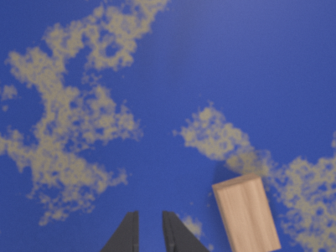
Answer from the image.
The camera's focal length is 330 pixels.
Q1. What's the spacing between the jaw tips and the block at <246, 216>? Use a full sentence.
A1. The distance separating the block at <246, 216> from the fingertips is 7.8 centimeters.

